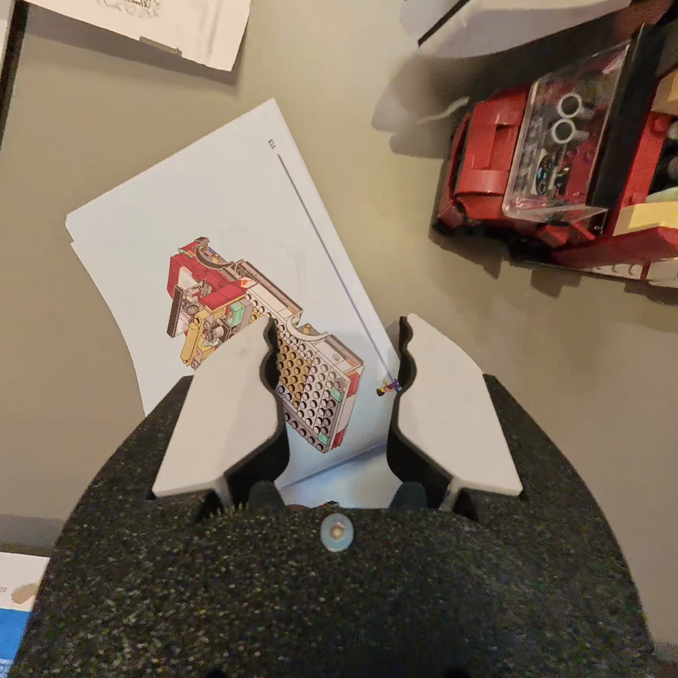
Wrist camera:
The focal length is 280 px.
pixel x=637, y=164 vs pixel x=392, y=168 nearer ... pixel x=637, y=164
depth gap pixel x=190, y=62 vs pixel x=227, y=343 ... 1.3 inches
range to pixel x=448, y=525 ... 2.0 inches
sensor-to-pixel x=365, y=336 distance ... 5.3 inches
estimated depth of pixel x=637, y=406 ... 6.1 inches
